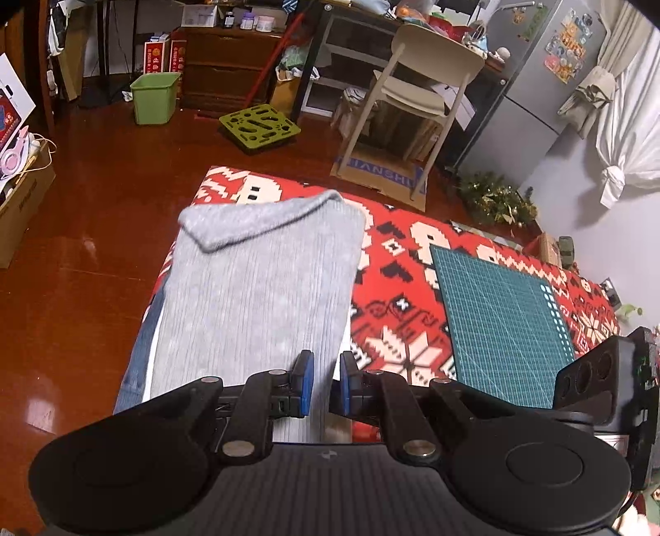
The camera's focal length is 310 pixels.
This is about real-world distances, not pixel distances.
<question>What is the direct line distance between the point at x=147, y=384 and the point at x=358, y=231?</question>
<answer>about 0.188 m</answer>
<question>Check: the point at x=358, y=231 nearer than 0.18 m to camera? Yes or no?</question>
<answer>no</answer>
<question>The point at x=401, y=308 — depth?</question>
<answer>about 0.347 m</answer>
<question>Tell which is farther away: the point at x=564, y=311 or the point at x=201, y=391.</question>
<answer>the point at x=564, y=311</answer>
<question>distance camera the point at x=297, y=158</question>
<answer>about 1.294 m</answer>
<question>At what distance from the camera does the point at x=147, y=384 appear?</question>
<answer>about 0.163 m</answer>
